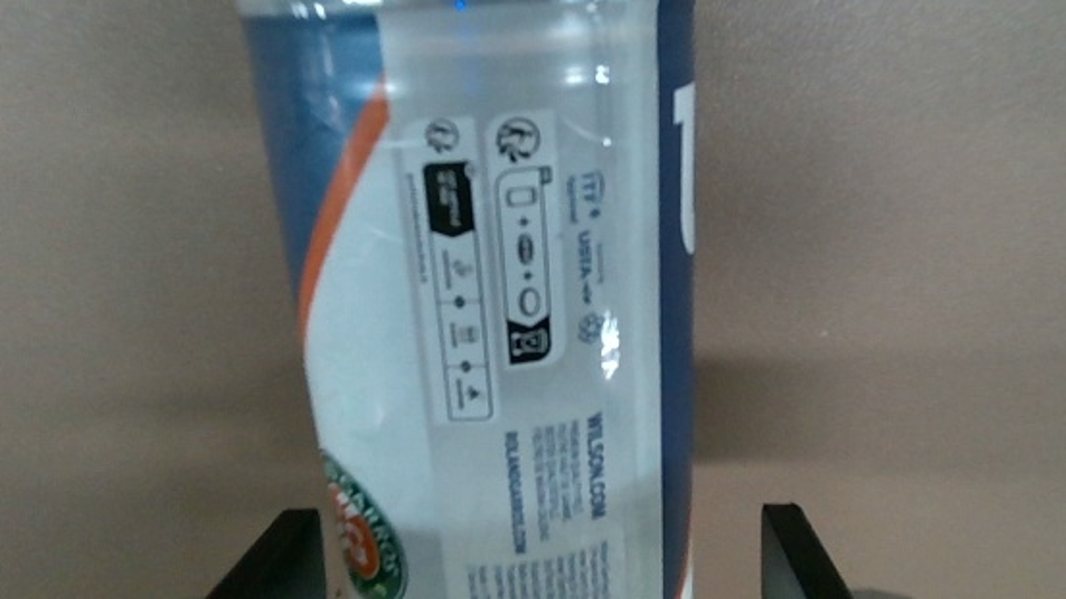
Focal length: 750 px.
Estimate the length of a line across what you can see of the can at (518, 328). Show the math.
Actual size ≈ 6.4 cm
Edge pixels: (301, 328), (691, 328)
Size in pixels = 691 - 301 = 390 px
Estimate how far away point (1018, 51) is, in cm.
15.5
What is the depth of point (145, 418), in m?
0.192
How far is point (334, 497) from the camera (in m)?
0.126
